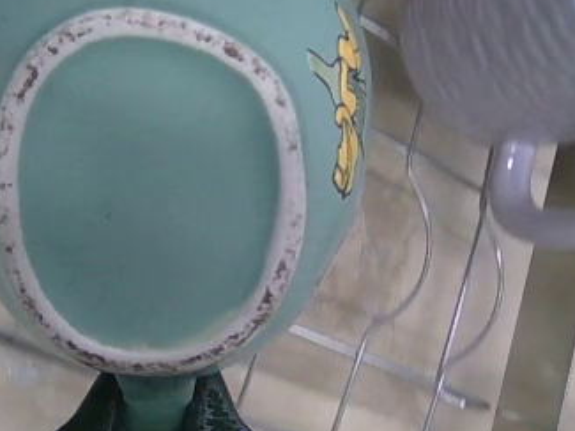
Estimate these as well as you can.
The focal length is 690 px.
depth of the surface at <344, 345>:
30.3 cm.
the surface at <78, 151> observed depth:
8.8 cm.
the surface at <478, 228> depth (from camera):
35.0 cm.
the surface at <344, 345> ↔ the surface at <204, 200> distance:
22.2 cm.
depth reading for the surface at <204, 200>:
9.2 cm.
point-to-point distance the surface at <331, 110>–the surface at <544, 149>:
30.6 cm.
